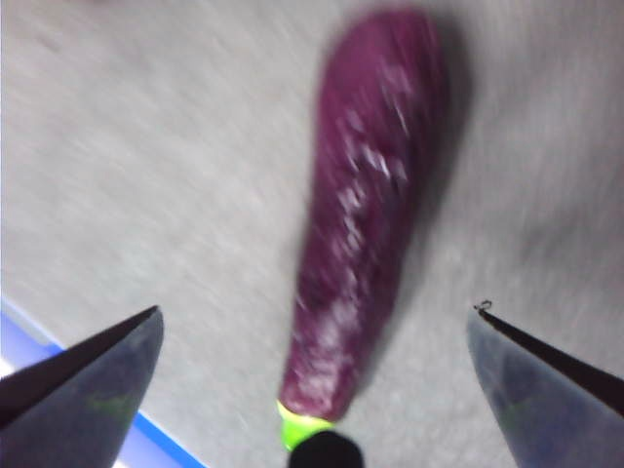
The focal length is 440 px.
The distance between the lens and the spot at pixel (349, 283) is 0.145 m.
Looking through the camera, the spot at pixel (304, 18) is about 0.167 m away.
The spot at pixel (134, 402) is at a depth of 0.058 m.
